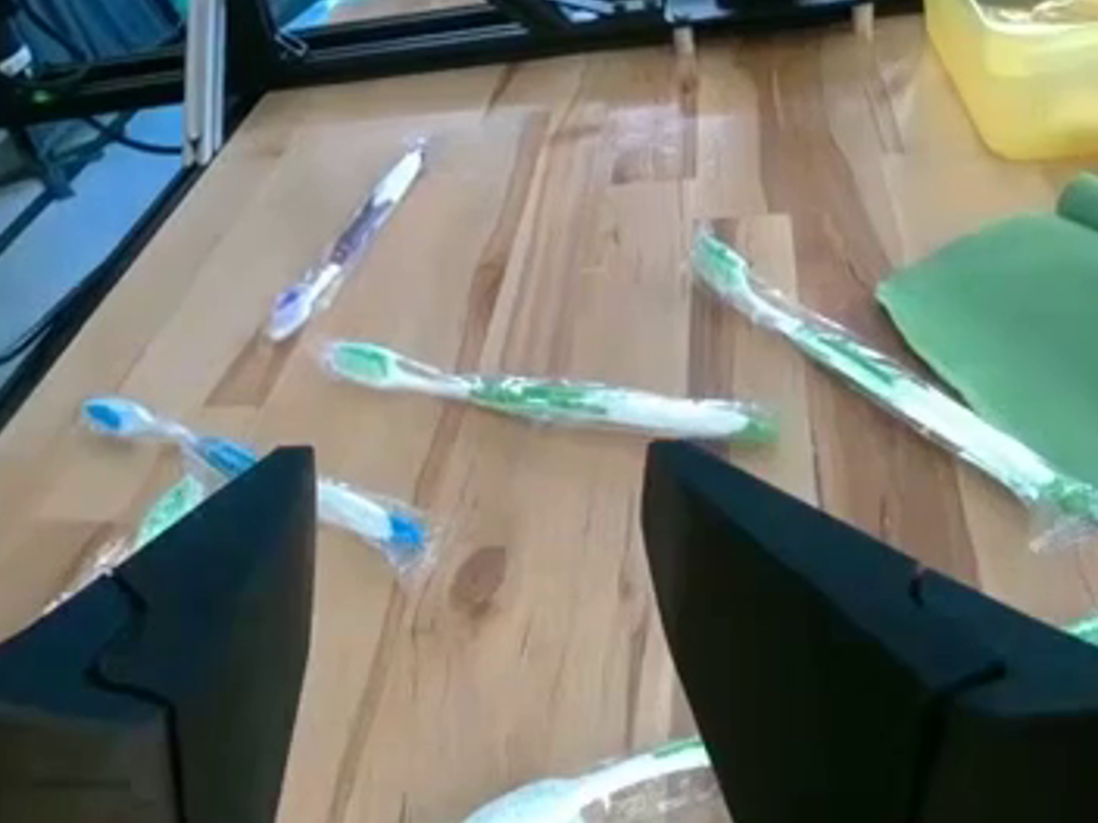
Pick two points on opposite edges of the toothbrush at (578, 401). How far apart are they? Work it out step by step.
Real size ≈ 18.7 cm
Endpoints: (330, 362), (773, 432)
Size in the image = √((773 − 330)² + (432 − 362)²) = 448 px
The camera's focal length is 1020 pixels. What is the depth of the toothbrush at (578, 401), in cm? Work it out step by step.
Depth = focal length × real size / size in the image = 1020 × 18.7 / 448 = 42.6 cm
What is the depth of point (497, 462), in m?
0.383
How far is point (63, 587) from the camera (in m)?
0.381
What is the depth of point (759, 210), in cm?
47.7
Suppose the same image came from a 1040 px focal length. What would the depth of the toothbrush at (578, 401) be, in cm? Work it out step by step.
Depth = focal length × real size / size in the image = 1040 × 18.7 / 448 = 43.4 cm
